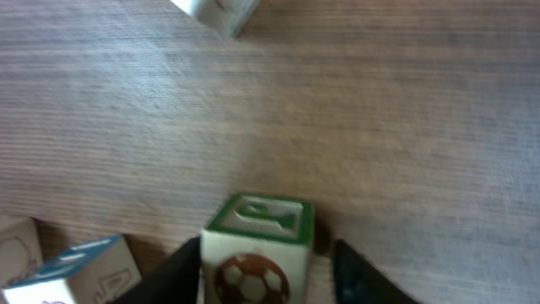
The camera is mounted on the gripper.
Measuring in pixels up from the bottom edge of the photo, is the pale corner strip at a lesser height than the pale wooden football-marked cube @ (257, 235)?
no

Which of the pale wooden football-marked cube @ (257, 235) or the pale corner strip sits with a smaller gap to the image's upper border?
the pale corner strip

